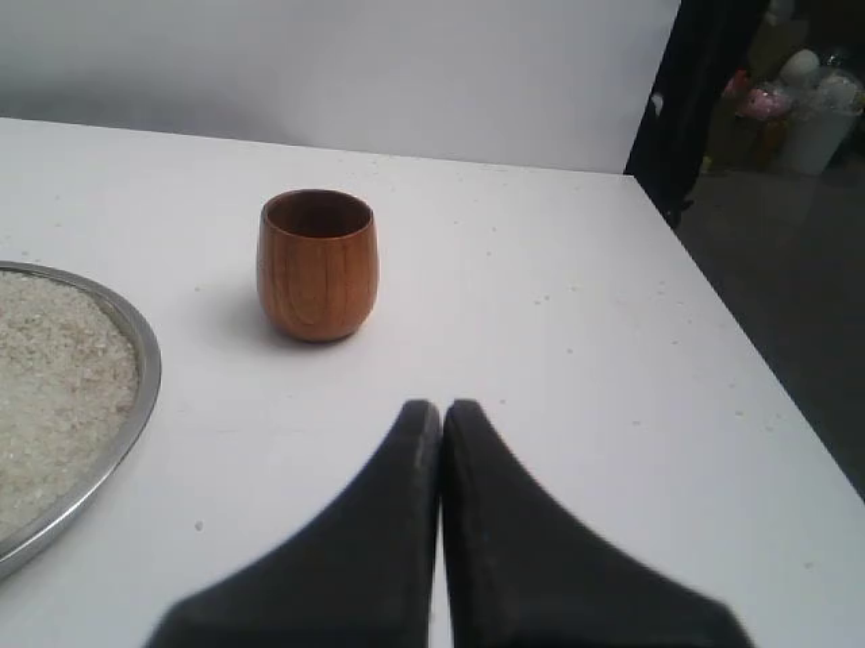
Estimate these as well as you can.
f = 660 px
### Suppose the camera sits at the origin with axes x forward, y right, z up. Where, in inches, is the wooden cup?
(15.2, -3.0, 0.0)

### Identify the rice and give its position relative to the camera as x, y, z in inches, using the axes x forward, y right, z up.
(13.9, -7.5, -1.4)

